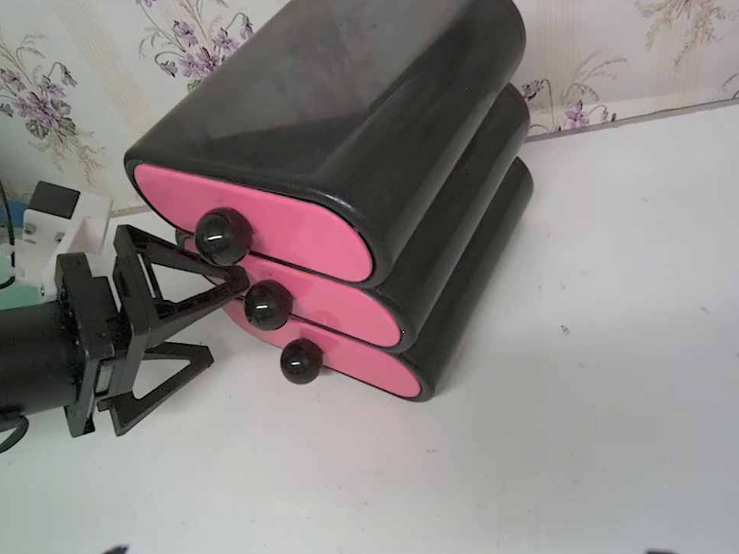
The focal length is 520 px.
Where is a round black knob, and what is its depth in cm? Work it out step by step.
Pixel: (222, 235)
Endpoints: (210, 262), (235, 211)
Size in pixels = sqrt((235 - 210)^2 + (262 - 211)^2) = 57 px
Actual size ≈ 3.0 cm
Depth = focal length * actual size / size in pixels = 520 * 3.0 / 57 = 27.4 cm
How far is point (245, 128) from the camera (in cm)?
28.9
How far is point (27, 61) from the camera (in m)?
0.54
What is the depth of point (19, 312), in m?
0.28
